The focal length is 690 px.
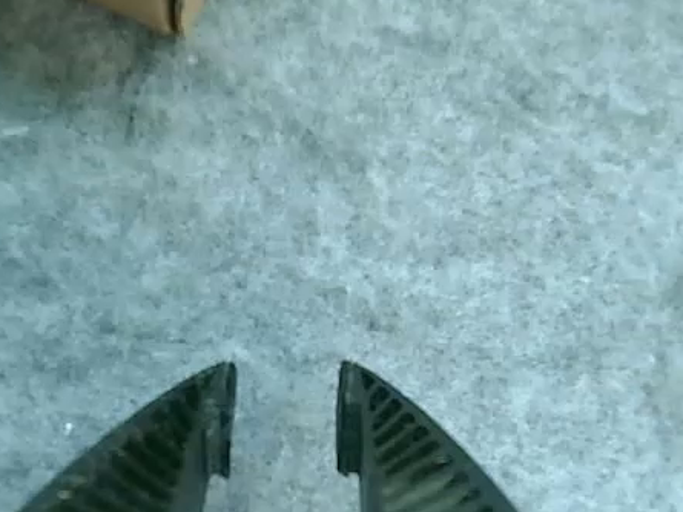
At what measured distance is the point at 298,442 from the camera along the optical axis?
0.437ft

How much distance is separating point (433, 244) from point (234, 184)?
0.042 meters

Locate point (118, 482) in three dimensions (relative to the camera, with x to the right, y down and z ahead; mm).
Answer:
(-29, 30, 90)

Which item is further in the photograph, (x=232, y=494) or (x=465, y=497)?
(x=232, y=494)

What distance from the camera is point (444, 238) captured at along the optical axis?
0.143 metres

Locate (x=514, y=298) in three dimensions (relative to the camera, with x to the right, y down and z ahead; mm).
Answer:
(36, 9, 145)

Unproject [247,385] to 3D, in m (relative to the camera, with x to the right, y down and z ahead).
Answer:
(-0.018, 0.025, 0.132)

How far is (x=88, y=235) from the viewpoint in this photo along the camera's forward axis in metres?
0.129

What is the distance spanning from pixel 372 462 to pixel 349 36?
0.086 meters

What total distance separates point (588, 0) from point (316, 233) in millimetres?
80

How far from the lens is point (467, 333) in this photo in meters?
0.142

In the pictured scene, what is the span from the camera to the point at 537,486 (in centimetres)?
14.2

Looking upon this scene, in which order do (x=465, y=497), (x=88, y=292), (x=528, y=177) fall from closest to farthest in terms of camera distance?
(x=465, y=497) < (x=88, y=292) < (x=528, y=177)

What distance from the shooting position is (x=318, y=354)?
0.444ft

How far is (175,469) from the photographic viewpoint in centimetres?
9.5

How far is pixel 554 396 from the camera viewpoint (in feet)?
0.473

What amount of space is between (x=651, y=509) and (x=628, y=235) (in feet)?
0.186

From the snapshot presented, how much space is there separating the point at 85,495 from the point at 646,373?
4.51 inches

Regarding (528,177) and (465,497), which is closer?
(465,497)

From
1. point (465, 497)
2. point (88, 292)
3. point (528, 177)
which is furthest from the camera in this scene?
point (528, 177)

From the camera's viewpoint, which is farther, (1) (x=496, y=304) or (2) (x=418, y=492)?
(1) (x=496, y=304)

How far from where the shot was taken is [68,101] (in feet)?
0.429

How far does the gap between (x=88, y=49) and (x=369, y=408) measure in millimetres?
87
